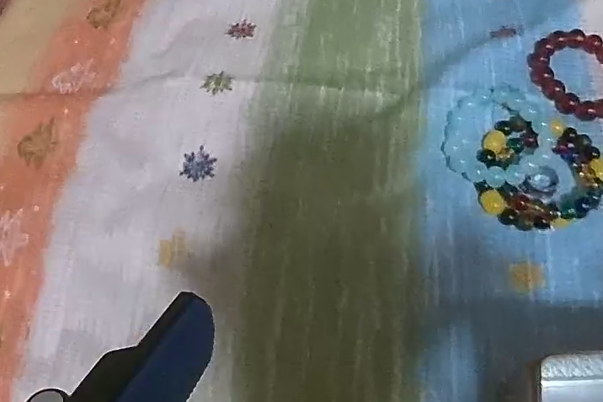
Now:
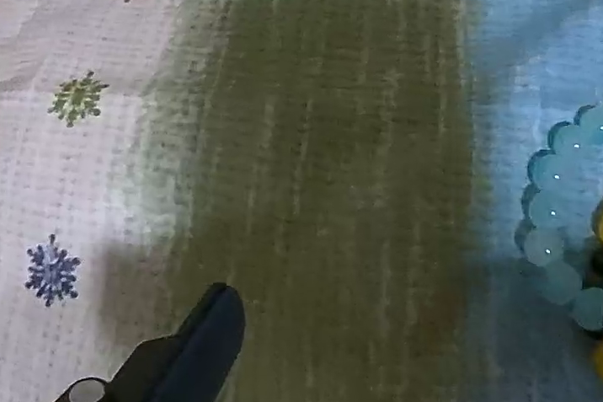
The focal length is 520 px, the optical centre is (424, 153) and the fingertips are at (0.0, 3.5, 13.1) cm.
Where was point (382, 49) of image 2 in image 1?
[377, 66]
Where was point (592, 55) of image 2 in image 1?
[483, 66]
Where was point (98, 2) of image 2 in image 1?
[219, 37]
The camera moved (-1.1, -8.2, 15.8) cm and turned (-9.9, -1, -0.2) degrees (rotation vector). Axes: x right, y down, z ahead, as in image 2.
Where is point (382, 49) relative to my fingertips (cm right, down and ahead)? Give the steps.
Same point in image 1: (377, 66)
Lens distortion: small
With the camera's turn undone = (377, 66) rotated by (9.9, 1, 0.2) degrees = (385, -30)
Disparity in y = -30 - 49 = -79 px
Pixels from centre = -30 - 153 = -183 px
Depth = (focal length · move down - pixels from centre · move ahead) / disparity = (520 · (-8.2) - (-183) · 15.8) / (-79) = (-4264 - (-2891.4)) / (-79) = -1372.6 / (-79) = 17.4 cm
Right of the camera = (x - centre x) · depth / focal length = (382 - 424) · 17.4 / 520 = -1.4 cm
Down from the camera = (y - centre y) · depth / focal length = (49 - 153) · 17.4 / 520 = -3.5 cm
From the fingertips = (right, down, depth) - fingertips = (-1.4, -3.5, 17.4) - (0.0, 3.5, 13.1) = (-1.4, -7.0, 4.3) cm
Between the fingers? no
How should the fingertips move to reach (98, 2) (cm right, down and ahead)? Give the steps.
Same point in image 1: (219, 37)
Lens distortion: too large to triangulate
Estimated depth ≈ 16.9 cm
Right of the camera ≈ -12.8 cm
Down from the camera ≈ -5.9 cm
From the fingertips = (right, down, depth) - fingertips = (-12.8, -5.9, 16.9) - (0.0, 3.5, 13.1) = (-12.8, -9.4, 3.8) cm
Between the fingers? no
